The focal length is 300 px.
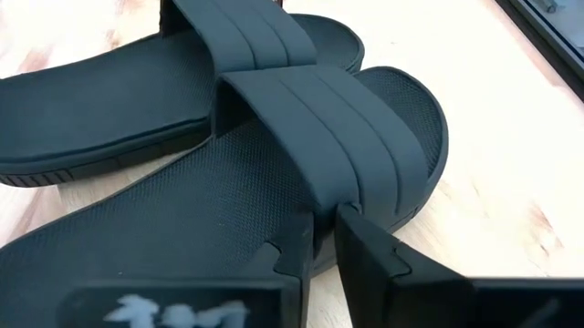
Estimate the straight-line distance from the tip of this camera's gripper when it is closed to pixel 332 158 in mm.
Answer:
23

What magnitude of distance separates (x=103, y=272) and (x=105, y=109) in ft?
0.29

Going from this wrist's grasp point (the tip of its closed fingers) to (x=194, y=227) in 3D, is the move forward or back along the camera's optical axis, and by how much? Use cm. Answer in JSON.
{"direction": "forward", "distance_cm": 3.8}

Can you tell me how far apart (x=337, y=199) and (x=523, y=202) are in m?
0.21

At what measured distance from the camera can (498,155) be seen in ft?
0.84

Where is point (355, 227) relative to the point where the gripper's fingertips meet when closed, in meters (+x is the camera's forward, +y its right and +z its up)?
(-0.026, 0.007, 0.001)

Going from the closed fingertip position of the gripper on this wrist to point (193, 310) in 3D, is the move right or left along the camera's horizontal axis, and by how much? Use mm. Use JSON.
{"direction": "left", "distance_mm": 23}

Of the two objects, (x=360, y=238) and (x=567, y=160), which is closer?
(x=360, y=238)

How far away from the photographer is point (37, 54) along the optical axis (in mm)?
294

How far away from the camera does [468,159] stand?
25.0cm

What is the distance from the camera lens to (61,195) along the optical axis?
0.21 m

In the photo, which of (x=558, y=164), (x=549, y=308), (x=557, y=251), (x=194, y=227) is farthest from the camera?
(x=558, y=164)

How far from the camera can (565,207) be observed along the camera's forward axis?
0.23m

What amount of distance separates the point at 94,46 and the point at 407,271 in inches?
14.57

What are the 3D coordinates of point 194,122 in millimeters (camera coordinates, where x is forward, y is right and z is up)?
(168, -56, 25)

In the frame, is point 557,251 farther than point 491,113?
No

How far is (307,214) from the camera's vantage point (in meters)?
0.09

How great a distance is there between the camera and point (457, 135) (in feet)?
0.87

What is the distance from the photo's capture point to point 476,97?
295 mm

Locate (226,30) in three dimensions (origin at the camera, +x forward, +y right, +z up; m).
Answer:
(0.156, -0.035, 0.073)

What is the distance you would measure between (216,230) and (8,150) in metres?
0.11

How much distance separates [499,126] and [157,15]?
0.39 metres

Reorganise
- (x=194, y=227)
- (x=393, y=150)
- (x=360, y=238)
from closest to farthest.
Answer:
(x=360, y=238) → (x=393, y=150) → (x=194, y=227)

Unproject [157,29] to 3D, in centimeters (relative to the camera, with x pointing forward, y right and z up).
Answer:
(32.7, -15.2, 15.4)

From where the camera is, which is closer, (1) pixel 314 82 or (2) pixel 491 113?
(1) pixel 314 82

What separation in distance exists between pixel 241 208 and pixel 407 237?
4.92 inches

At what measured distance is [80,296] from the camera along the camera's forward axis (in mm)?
35
